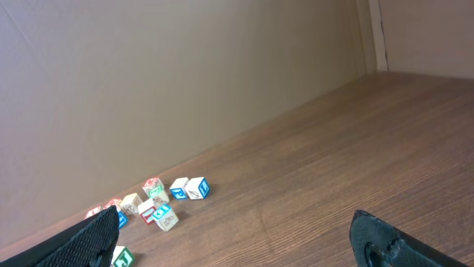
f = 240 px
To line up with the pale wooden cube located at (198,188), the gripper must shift left.
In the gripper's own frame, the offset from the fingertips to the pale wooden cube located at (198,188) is 7.1 cm left, 21.1 cm down and 29.4 cm forward.
